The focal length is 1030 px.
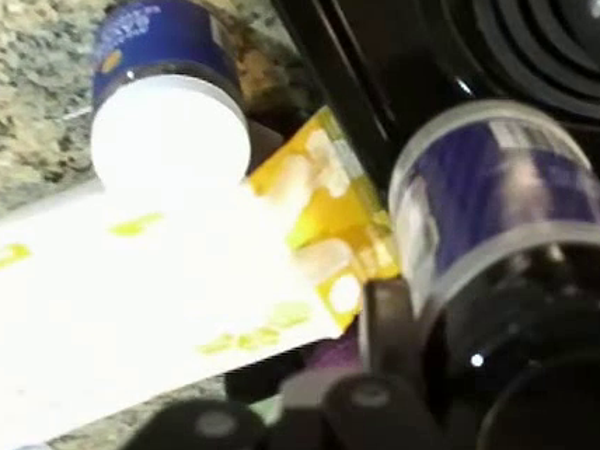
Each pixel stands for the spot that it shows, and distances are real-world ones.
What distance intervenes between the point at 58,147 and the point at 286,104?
11.7 cm

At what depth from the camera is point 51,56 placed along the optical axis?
0.494 m

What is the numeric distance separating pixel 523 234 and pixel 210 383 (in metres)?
0.498

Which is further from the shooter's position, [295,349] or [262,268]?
[295,349]

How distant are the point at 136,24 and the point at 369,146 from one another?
0.117m

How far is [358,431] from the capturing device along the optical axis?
11.7 centimetres

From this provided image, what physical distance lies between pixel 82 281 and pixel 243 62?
0.444 ft

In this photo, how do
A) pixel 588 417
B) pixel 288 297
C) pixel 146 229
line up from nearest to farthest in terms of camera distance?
pixel 588 417 < pixel 146 229 < pixel 288 297

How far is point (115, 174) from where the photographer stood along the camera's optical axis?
443mm

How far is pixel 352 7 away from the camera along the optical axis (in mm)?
432

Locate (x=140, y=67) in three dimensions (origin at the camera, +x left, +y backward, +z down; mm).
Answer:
(65, -434, -65)

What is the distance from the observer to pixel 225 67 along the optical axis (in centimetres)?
45.2

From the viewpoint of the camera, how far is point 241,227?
0.505m

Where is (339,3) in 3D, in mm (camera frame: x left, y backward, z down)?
(-17, -430, -92)

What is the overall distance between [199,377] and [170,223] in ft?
0.382

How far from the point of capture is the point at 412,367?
0.138 meters

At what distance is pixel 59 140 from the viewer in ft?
1.732

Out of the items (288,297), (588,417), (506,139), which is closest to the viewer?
(588,417)

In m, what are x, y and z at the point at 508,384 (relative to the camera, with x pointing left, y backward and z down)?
(-0.028, -0.136, 0.021)

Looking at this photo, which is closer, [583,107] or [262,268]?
[583,107]

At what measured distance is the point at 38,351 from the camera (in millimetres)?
552

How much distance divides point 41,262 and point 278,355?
15.7 cm

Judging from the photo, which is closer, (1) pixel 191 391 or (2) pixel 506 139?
(2) pixel 506 139
